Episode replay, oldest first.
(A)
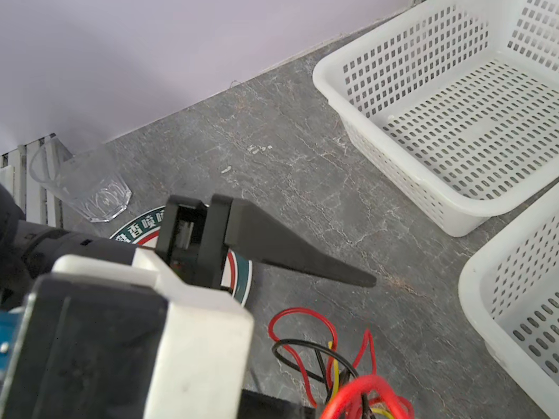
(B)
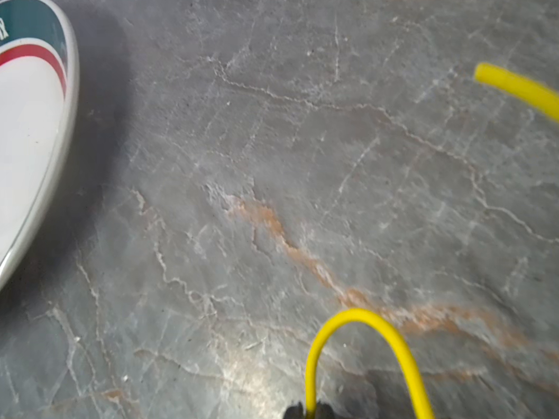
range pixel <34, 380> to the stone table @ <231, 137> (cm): 13.4
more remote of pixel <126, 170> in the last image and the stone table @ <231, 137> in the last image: pixel <126, 170> in the last image
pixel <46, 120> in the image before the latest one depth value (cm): 58.8
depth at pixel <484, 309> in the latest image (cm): 9.2
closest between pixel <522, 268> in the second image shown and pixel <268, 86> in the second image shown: pixel <522, 268> in the second image shown
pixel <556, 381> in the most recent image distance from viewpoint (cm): 8.0
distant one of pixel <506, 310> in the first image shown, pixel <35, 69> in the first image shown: pixel <35, 69> in the first image shown
